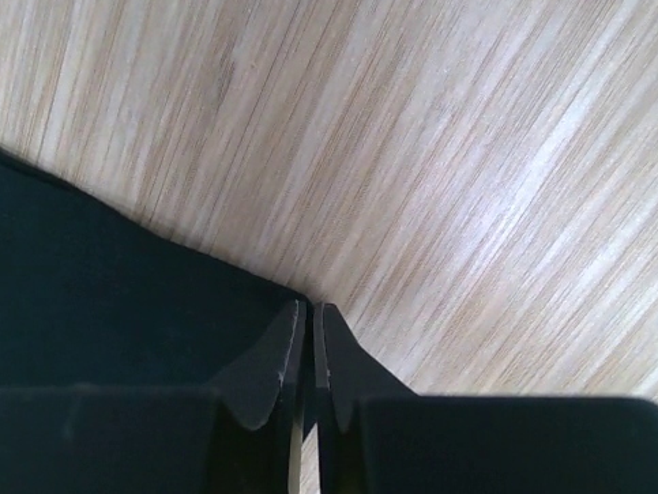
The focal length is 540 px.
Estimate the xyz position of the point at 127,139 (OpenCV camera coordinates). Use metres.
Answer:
(-0.052, -0.028, 0.137)

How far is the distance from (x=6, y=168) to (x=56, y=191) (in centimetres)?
1.5

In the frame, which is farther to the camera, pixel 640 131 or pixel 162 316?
pixel 162 316

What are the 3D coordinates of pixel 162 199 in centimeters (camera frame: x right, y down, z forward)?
(-4.5, -1.3, 14.3)

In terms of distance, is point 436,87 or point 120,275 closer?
point 436,87

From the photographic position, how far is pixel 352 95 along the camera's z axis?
0.424 feet

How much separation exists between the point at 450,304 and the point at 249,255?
0.057m

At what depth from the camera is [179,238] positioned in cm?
14.7

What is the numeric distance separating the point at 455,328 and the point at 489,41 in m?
0.076

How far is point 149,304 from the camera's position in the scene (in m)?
0.151

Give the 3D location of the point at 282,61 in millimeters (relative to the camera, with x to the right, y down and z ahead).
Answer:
(-11, -44, 128)

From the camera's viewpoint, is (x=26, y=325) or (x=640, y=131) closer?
(x=640, y=131)

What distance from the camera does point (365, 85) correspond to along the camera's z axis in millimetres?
128

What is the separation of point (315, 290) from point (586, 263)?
0.073 meters

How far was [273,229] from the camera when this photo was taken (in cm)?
14.4

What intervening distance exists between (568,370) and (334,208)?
0.083m

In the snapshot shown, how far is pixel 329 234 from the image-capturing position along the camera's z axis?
0.143m

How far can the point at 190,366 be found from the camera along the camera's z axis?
0.161 meters

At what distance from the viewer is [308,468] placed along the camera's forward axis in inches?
6.95

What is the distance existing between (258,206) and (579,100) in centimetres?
8.3

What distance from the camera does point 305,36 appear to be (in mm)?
125
